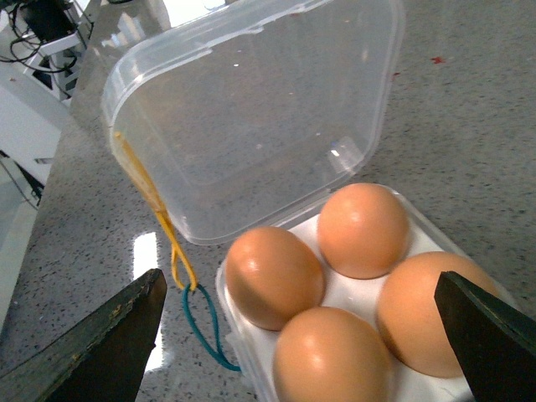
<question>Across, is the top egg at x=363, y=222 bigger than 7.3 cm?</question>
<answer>no</answer>
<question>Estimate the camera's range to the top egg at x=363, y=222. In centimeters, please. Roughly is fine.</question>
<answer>roughly 14 cm</answer>
